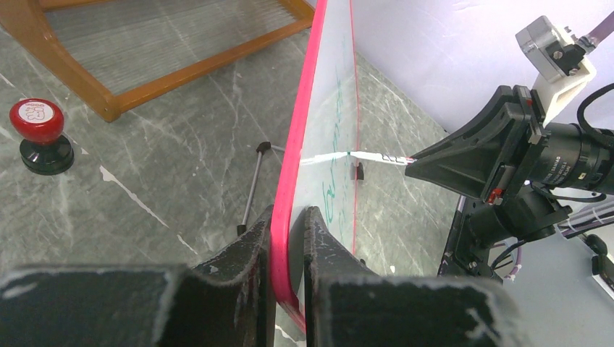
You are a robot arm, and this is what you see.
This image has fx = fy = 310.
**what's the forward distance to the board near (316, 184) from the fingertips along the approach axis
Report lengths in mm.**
15 mm.

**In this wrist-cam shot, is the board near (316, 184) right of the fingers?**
Yes.

